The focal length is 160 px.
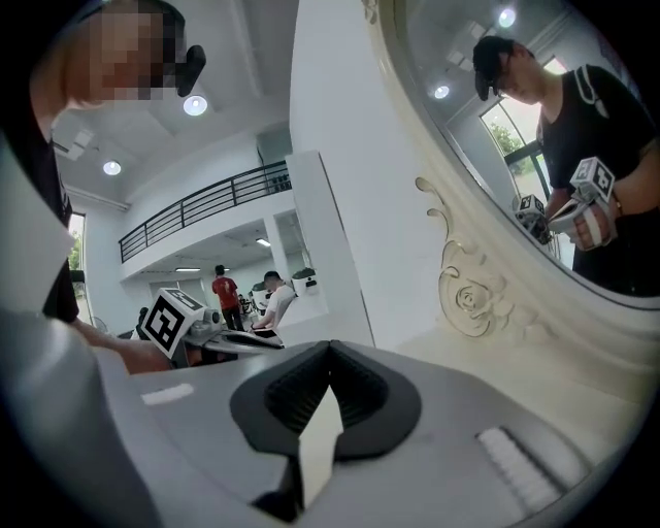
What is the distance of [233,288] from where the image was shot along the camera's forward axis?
2.912 meters

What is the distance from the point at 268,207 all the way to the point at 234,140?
8.198 feet

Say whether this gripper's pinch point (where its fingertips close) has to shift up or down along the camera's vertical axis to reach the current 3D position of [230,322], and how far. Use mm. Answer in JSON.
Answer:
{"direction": "down", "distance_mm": 1192}

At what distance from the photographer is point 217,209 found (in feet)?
10.180

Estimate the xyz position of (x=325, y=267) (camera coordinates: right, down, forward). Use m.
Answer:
(-0.026, 0.030, 1.028)

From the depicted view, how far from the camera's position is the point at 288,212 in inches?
131.05

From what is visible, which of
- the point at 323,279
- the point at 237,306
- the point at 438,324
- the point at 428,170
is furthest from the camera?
the point at 237,306

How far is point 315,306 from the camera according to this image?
1.306 meters

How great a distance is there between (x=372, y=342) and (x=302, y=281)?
1.584m

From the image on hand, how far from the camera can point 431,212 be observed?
250 millimetres

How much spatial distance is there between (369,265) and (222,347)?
0.702m

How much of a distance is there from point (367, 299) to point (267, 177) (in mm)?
3775

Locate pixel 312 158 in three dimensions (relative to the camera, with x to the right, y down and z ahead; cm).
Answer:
(-12.3, -79.6, 104.4)

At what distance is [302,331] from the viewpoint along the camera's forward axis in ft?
3.298

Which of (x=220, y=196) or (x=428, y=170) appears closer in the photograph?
(x=428, y=170)

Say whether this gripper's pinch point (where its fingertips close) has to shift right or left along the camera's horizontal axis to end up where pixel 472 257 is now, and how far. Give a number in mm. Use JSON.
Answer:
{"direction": "right", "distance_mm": 231}

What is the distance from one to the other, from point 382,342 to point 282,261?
8.788 feet

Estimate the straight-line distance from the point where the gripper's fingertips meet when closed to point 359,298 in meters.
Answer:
0.993

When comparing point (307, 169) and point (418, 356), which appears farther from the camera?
point (307, 169)

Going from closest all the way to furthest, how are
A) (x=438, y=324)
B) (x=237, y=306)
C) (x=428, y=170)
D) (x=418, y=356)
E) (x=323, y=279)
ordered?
(x=428, y=170)
(x=418, y=356)
(x=438, y=324)
(x=323, y=279)
(x=237, y=306)

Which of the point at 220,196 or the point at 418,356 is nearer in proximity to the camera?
the point at 418,356

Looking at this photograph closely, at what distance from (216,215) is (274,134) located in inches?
112.38

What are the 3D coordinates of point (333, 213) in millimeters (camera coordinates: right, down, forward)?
(30, -340, 1045)

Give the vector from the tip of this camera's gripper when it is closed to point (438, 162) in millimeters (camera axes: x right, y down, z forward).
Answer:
(180, -213, 83)

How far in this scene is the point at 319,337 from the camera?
1019mm

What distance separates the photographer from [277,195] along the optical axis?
323.8 cm

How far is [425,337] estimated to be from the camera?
0.985 ft
